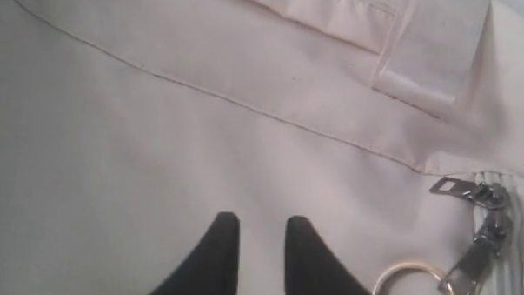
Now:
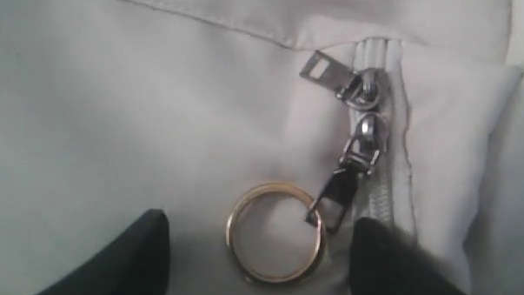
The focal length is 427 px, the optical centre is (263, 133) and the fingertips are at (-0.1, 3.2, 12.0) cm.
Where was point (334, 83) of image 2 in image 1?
[463, 192]
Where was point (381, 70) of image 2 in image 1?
[503, 188]
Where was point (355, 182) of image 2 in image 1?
[487, 258]
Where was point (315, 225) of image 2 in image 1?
[446, 294]
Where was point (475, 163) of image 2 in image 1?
out of view
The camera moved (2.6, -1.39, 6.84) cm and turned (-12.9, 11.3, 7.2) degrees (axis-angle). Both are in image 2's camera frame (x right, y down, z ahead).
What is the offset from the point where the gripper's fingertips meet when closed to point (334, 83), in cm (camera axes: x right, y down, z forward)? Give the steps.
Match in image 1: (463, 192)
Lens distortion: small, but the shift is too small to rely on once the turn is undone
Depth ≈ 12.8 cm
Right of the camera = (x − centre x) × depth / focal length = (334 − 263) × 12.8 / 427 = 2.1 cm
Down from the camera = (y − centre y) × depth / focal length = (83 − 133) × 12.8 / 427 = -1.5 cm
Offset = (right, down, depth) − fingertips = (2.1, -1.5, 12.8) − (-0.1, 3.2, 12.0) = (2.2, -4.7, 0.8) cm
Between the fingers? no
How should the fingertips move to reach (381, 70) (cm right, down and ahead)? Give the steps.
Match in image 1: (503, 188)
Lens distortion: small, but the shift is too small to rely on once the turn is undone
Depth ≈ 12.5 cm
Right of the camera = (x − centre x) × depth / focal length = (381 − 263) × 12.5 / 427 = 3.5 cm
Down from the camera = (y − centre y) × depth / focal length = (70 − 133) × 12.5 / 427 = -1.8 cm
Offset = (right, down, depth) − fingertips = (3.5, -1.8, 12.5) − (-0.1, 3.2, 12.0) = (3.6, -5.0, 0.5) cm
Between the fingers? no
